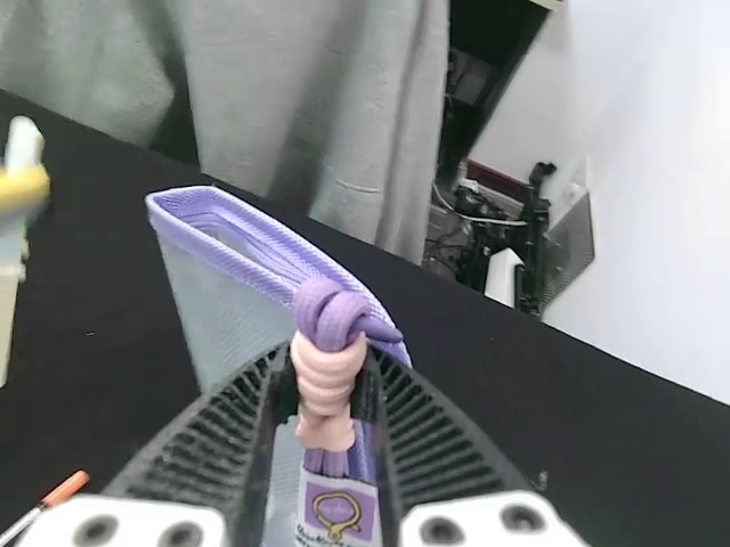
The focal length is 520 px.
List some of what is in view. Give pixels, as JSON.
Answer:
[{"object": "translucent purple pouch", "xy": [229, 286]}]

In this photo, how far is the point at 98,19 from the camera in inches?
23.16

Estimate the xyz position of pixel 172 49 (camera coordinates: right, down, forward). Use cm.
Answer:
(-23.2, -27.5, 65.0)

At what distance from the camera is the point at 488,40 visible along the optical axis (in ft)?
5.36

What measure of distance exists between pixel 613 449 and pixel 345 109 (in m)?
0.51

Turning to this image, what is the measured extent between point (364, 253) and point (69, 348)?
279 millimetres

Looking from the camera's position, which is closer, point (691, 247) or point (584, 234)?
point (691, 247)

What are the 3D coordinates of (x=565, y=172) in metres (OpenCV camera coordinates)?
(0.631, -0.294, 1.584)

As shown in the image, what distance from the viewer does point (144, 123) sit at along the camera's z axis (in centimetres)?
68.7

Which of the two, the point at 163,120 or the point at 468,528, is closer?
the point at 468,528

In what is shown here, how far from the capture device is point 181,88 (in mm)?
686

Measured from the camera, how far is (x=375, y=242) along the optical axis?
83.1cm

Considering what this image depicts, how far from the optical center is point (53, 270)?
1.441ft

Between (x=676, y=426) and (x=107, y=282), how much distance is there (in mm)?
545

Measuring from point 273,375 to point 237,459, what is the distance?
0.100 feet

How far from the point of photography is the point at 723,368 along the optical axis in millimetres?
710

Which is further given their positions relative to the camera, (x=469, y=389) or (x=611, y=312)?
(x=611, y=312)

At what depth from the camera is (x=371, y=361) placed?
130 mm
